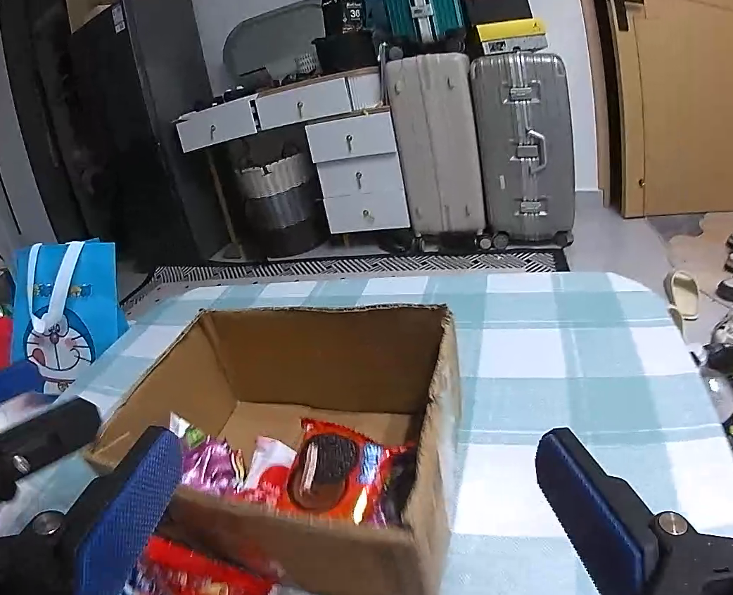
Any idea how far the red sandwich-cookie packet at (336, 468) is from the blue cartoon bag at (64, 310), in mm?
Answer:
distance from the red sandwich-cookie packet at (336, 468) to the blue cartoon bag at (64, 310) is roughly 649 millimeters
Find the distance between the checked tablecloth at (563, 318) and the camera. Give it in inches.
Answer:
The estimated depth of the checked tablecloth at (563, 318) from the camera is 18.9 inches.
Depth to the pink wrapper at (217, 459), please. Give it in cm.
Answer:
Seen from the camera, the pink wrapper at (217, 459) lies at a depth of 28.4 centimeters.
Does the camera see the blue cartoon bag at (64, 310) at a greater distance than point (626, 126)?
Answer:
No.
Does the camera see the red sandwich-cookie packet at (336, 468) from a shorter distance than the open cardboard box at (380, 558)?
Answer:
No.
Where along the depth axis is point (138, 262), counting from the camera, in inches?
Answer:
From the lens, point (138, 262) is about 114.9 inches away.
